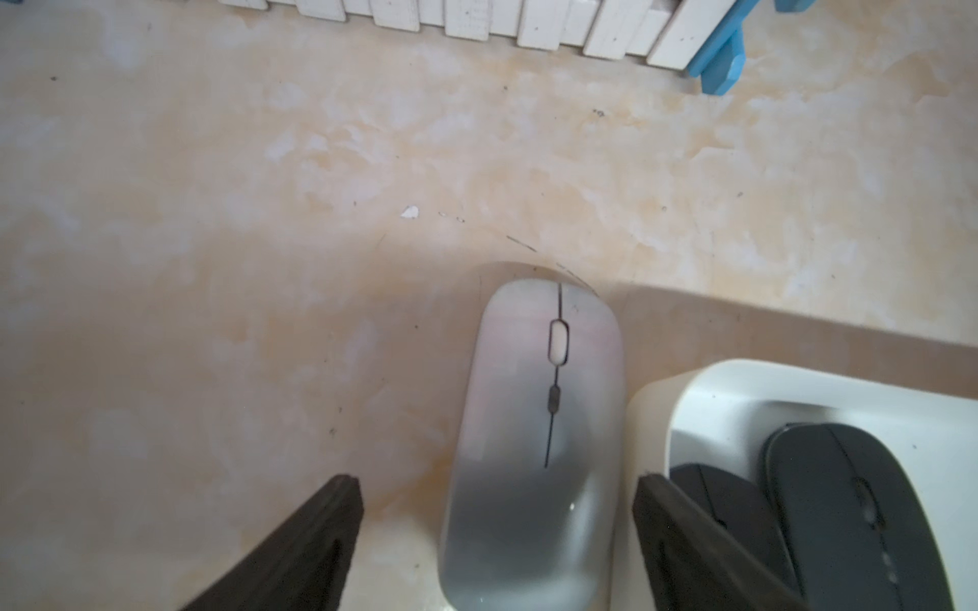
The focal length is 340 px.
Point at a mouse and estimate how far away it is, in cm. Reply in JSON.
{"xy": [524, 548], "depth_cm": 11.0}
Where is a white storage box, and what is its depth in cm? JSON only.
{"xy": [708, 414], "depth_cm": 14.1}
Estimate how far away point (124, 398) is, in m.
0.117
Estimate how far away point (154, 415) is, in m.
0.118
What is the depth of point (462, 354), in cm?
13.6
